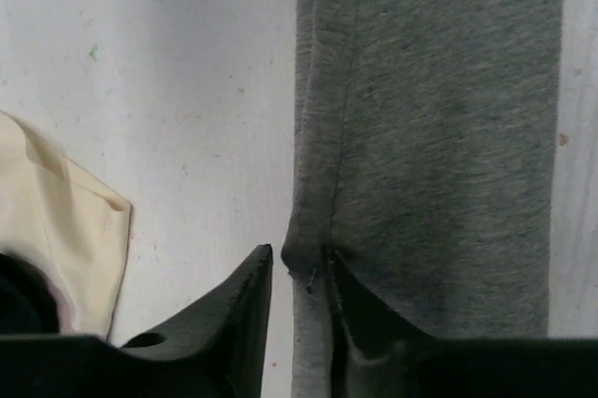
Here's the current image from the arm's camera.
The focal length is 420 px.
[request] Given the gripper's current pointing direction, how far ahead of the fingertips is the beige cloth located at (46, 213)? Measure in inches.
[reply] around 1.8 inches
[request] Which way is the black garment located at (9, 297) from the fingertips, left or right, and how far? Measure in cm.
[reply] left 15.6 centimeters
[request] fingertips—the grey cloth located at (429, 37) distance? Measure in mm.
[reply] around 82 millimeters
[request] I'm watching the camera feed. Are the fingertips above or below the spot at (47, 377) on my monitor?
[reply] above
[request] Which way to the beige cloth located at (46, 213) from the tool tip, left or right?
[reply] left
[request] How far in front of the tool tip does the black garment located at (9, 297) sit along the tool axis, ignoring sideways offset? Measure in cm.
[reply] around 2.1 centimeters
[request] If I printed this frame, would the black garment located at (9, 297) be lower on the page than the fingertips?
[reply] yes
